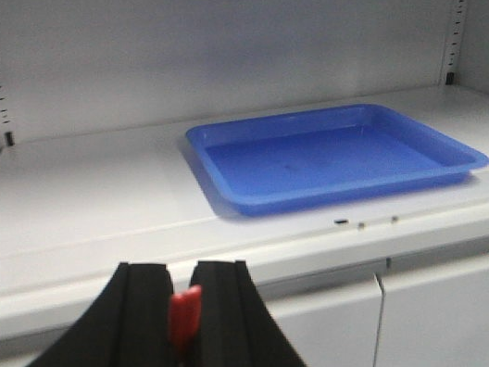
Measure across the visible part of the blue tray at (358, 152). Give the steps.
Actual span ~ 32.8 cm
Edges: (207, 173), (453, 139)
Apparent span = sqrt((453 - 207)**2 + (173 - 139)**2) = 248 px
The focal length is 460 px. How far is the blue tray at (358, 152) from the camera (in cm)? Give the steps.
Distance = focal length * actual span / apparent span = 460 * 32.8 / 248 = 60.8 cm
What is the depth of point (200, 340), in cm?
8.8
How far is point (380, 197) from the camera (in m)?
0.534
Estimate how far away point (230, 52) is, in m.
0.819
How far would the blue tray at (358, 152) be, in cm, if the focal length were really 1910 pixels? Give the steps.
Distance = focal length * actual span / apparent span = 1910 * 32.8 / 248 = 252.6 cm
